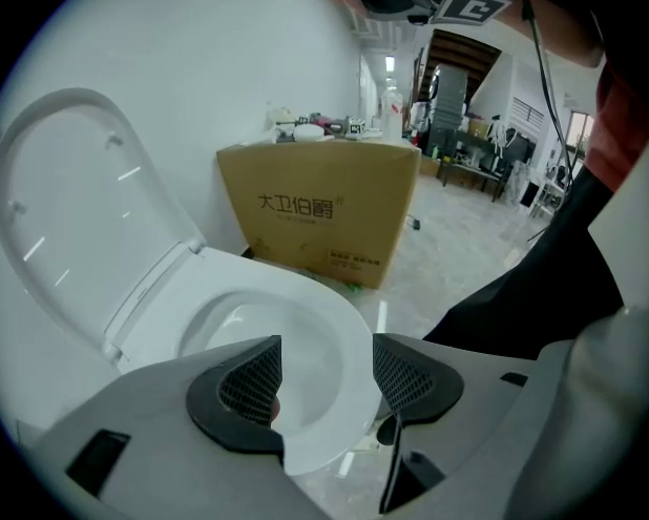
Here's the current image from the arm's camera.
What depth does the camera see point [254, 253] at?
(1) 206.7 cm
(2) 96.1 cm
(2) 96.1 cm
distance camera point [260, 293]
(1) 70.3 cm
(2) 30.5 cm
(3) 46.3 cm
(2) 30.5 cm
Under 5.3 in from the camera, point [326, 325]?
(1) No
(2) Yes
(1) No
